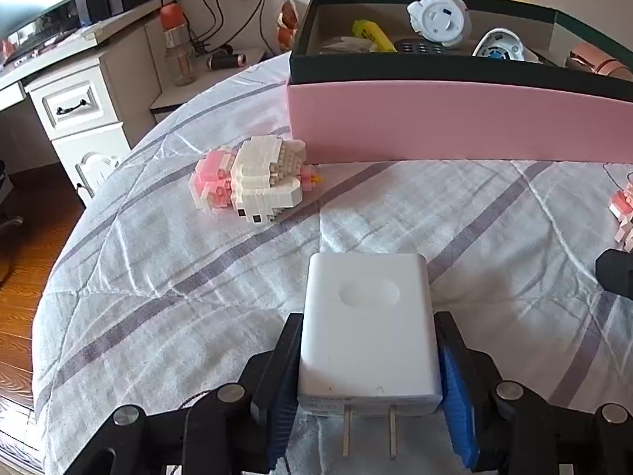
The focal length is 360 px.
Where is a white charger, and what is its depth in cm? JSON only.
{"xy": [368, 333], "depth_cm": 9.7}
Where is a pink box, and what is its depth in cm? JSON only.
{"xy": [351, 121], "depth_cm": 17.1}
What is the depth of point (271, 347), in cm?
11.1
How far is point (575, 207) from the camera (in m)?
0.165
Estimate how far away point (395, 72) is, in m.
0.156
